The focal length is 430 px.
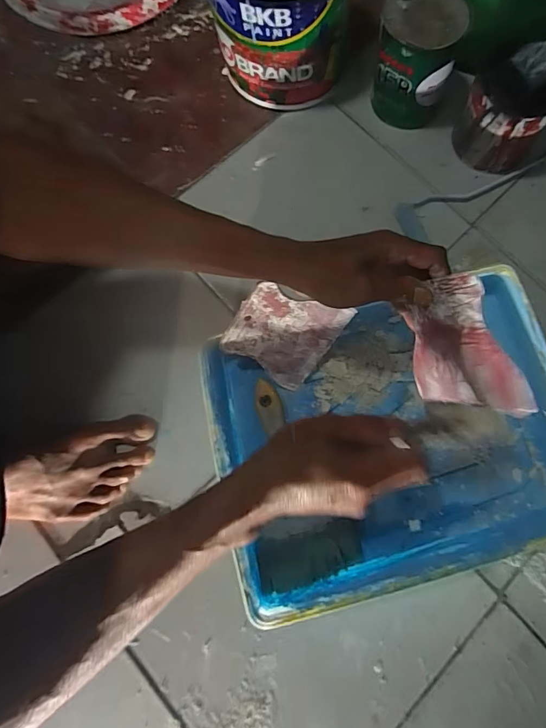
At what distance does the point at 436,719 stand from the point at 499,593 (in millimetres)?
131

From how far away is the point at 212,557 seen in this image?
13.57 inches

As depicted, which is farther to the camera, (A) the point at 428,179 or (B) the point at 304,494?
(A) the point at 428,179

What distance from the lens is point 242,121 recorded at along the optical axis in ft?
1.843

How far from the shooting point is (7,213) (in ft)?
1.108

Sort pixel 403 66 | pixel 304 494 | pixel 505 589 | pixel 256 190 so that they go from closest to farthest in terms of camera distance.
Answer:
pixel 304 494, pixel 403 66, pixel 505 589, pixel 256 190

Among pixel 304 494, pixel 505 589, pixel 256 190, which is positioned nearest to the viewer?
pixel 304 494

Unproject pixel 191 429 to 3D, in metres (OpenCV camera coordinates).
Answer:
(-0.085, 0.063, 0.552)

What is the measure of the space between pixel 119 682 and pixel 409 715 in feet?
0.957

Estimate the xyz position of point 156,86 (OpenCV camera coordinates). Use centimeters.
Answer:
(-16.2, -40.6, 58.8)

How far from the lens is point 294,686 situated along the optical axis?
507 mm

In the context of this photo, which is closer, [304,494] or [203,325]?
[304,494]

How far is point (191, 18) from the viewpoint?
58.5 cm

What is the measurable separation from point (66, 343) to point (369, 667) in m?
0.466

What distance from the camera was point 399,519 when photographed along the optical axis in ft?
1.612

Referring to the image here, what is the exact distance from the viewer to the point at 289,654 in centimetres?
50.8

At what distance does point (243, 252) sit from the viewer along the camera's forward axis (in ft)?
1.150

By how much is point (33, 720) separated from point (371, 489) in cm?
23.8

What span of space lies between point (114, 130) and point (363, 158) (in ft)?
1.141

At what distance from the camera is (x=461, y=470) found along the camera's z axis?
484 millimetres

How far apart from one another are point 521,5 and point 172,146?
50.5 cm

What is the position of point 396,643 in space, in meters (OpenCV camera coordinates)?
(0.138, 0.277, 0.492)

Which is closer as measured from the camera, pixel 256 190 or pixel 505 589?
pixel 505 589
